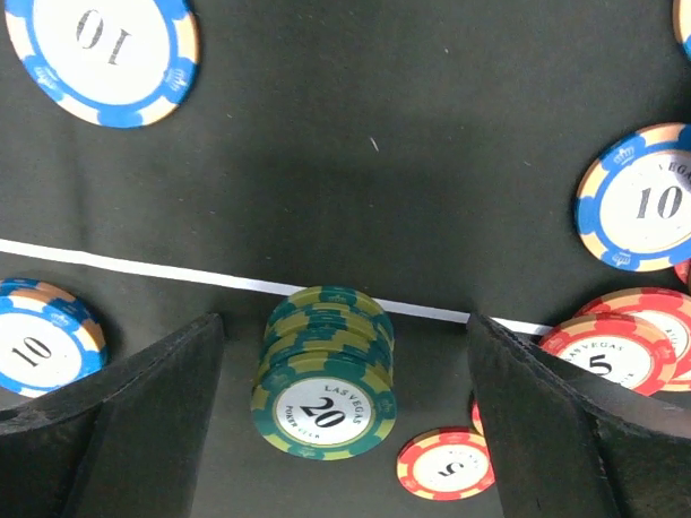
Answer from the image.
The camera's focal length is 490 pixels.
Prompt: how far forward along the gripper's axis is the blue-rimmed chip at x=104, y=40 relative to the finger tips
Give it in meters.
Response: 0.026 metres.

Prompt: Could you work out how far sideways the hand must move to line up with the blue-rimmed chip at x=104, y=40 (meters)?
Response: 0.051 metres left.

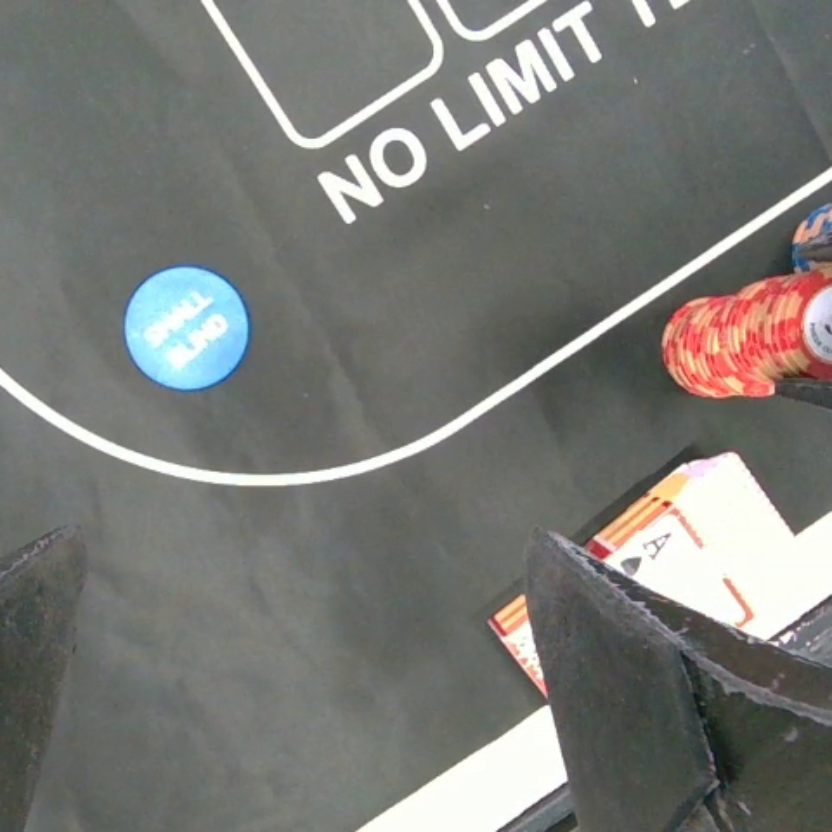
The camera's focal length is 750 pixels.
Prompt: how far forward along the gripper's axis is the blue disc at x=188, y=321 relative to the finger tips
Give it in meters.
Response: 0.146 metres.

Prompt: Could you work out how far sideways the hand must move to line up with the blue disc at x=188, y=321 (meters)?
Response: 0.054 metres left.

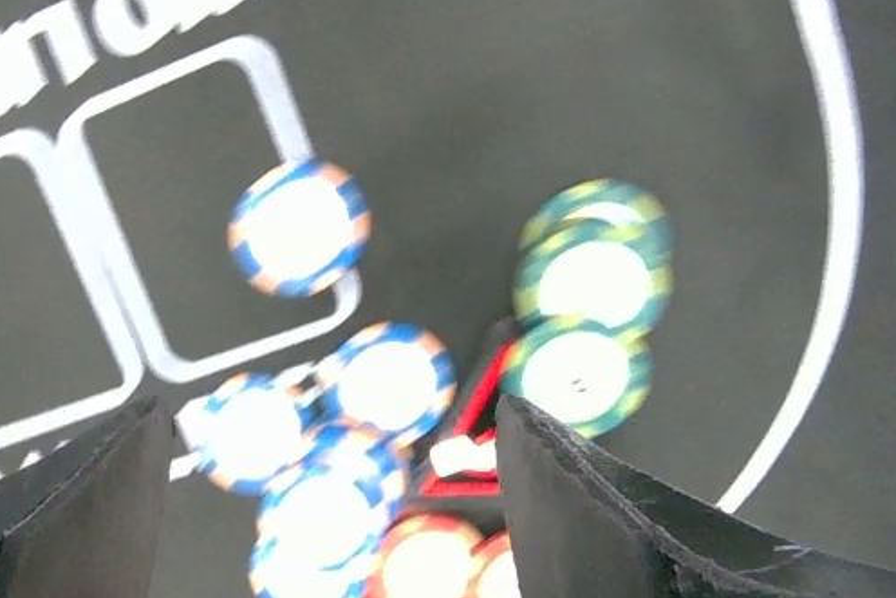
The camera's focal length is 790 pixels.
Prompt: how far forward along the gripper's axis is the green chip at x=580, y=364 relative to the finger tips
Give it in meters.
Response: 0.065 metres.

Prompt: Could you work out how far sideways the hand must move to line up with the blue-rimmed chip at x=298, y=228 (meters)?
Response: 0.010 metres left.

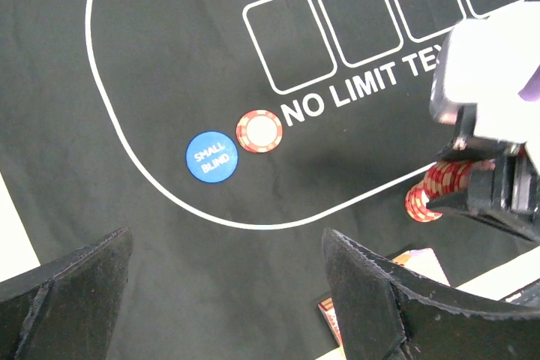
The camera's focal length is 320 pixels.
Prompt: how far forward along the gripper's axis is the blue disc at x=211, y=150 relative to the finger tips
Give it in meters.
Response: 0.145 metres.

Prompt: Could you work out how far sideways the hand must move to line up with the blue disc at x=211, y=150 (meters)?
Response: 0.022 metres left.

